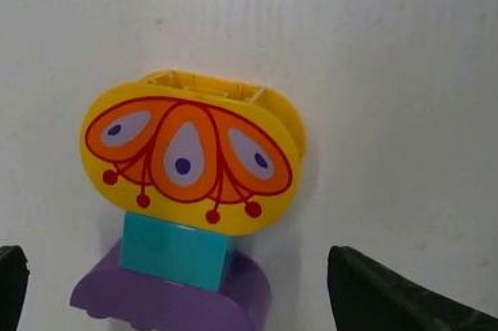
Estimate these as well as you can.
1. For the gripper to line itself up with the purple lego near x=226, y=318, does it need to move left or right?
right
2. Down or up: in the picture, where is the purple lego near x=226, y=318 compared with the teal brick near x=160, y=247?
down
